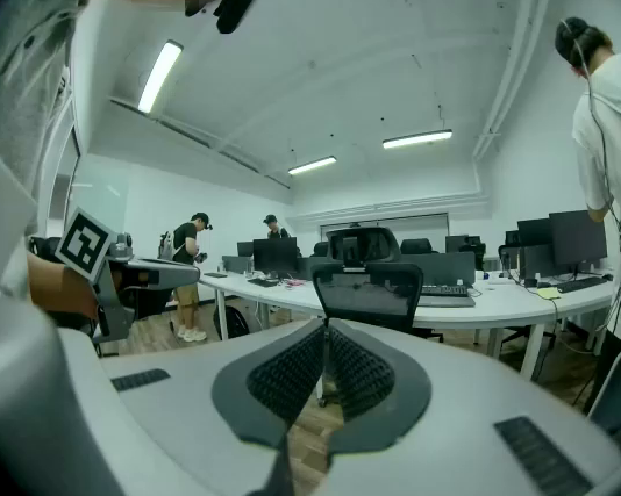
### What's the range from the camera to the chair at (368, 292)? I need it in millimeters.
Approximately 740 mm.

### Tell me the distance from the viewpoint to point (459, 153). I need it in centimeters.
About 279.7 cm.

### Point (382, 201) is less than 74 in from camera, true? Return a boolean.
False

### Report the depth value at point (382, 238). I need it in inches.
27.0 in or so.

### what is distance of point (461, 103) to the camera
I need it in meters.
The camera is 1.775 m from point (461, 103).

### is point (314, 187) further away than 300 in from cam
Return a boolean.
False

